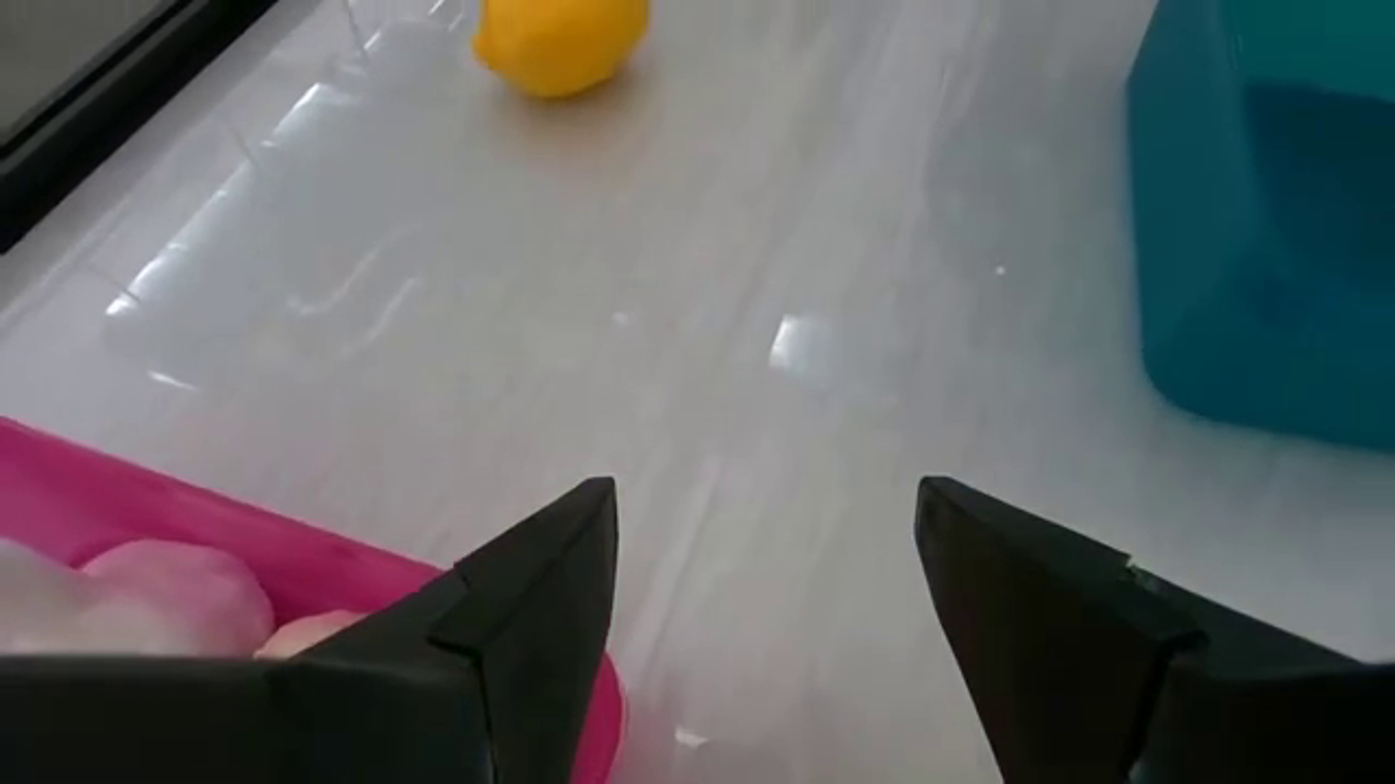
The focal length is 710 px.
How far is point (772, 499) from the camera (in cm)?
20.5
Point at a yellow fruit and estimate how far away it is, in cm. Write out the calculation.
Pixel: (554, 44)
Opposite edges: (476, 49), (633, 49)
Span in the image = 633 − 476 = 157 px
True span ≈ 6.1 cm
Depth = focal length × true span / span in the image = 710 × 6.1 / 157 = 27.6 cm
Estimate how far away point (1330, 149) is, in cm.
26.8
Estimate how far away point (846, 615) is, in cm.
18.8
